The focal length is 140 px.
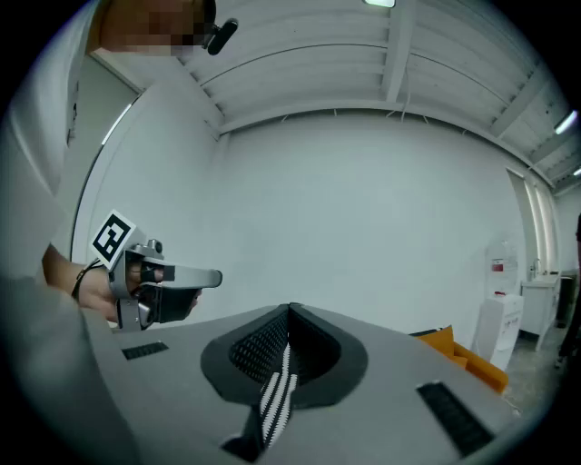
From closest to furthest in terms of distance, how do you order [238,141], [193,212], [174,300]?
[174,300]
[193,212]
[238,141]

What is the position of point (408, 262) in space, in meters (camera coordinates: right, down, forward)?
(0.872, 0.209, 0.836)

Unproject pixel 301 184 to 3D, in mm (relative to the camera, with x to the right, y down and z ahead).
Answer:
(89, -432, 1137)

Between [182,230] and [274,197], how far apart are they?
2.890ft

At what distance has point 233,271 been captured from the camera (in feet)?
3.687

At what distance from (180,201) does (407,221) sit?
1.924 m

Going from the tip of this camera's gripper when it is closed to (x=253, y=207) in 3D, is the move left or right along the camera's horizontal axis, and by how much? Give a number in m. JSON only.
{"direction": "left", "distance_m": 0.333}

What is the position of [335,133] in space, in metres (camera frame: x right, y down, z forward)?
(0.443, -1.029, 1.163)

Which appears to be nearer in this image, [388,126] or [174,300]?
[174,300]

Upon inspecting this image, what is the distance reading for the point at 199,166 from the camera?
3.977 feet

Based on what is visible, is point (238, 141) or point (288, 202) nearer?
point (288, 202)

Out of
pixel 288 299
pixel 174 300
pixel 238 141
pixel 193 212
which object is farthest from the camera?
pixel 238 141

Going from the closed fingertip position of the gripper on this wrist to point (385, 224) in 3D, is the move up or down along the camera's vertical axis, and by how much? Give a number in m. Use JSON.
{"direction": "up", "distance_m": 0.131}

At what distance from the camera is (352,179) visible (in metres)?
1.045

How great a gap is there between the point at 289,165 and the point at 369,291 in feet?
4.088

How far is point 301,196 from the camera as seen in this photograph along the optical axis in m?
1.116

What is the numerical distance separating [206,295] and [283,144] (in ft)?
5.552

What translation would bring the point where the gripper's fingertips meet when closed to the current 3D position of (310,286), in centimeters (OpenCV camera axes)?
(14.3, 32.8, 86.6)

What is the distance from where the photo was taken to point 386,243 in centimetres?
90.2

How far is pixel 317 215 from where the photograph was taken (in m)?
1.058

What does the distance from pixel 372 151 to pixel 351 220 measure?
0.727m

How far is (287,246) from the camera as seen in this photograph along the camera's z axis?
106.5cm

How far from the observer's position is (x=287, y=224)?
1098 millimetres

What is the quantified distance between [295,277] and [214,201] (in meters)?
1.124

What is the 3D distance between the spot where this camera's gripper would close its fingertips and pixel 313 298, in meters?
0.953

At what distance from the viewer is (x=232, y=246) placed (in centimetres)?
116.9

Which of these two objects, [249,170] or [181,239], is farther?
[249,170]
